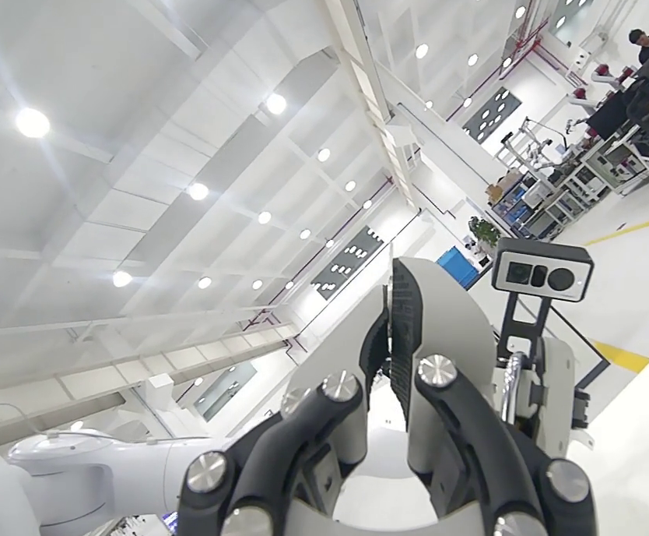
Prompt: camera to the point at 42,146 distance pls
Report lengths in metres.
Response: Around 2.910 metres

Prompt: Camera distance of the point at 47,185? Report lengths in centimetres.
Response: Around 316.2 centimetres

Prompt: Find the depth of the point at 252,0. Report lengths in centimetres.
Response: Around 302.0 centimetres

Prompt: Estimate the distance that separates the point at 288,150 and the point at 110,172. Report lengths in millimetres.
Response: Around 2130 millimetres

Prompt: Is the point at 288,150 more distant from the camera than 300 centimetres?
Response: Yes

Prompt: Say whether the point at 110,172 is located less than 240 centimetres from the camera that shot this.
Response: No

